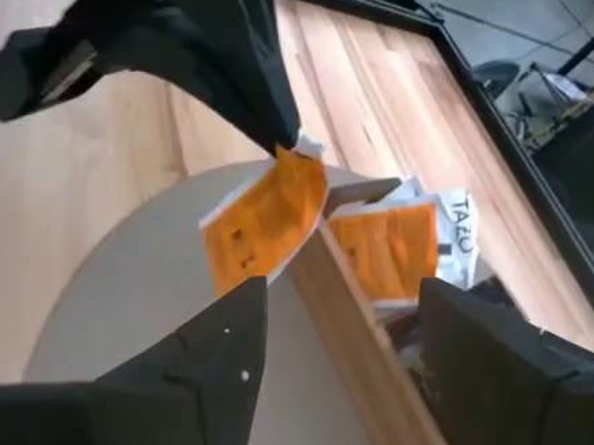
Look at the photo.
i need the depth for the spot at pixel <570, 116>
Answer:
around 2.309 meters
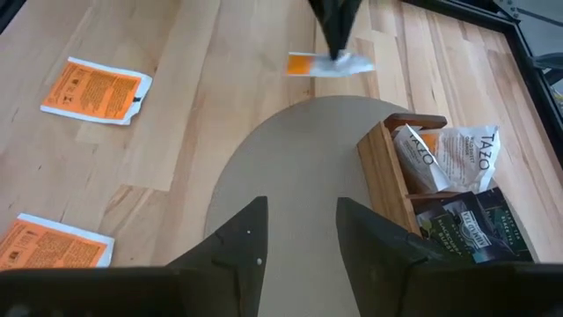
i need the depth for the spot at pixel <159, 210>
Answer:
around 0.249 meters
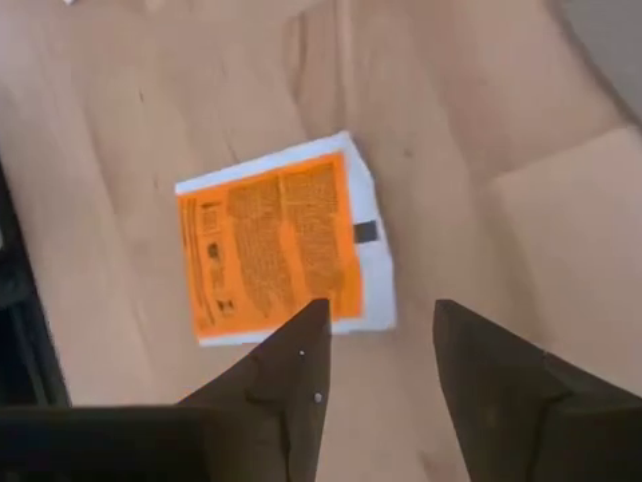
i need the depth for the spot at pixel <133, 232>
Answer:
around 0.184 meters
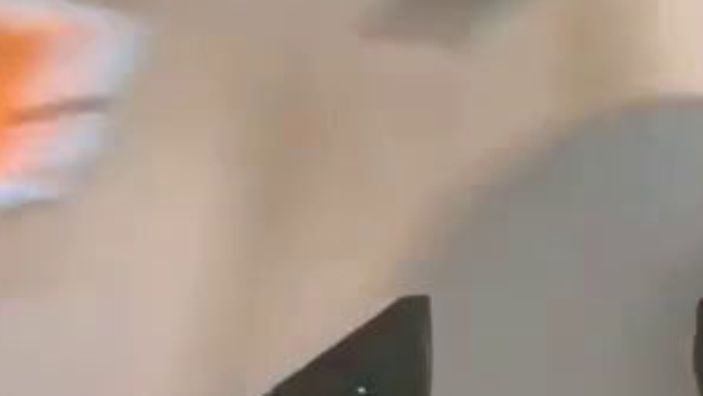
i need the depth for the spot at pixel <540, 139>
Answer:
around 0.286 meters
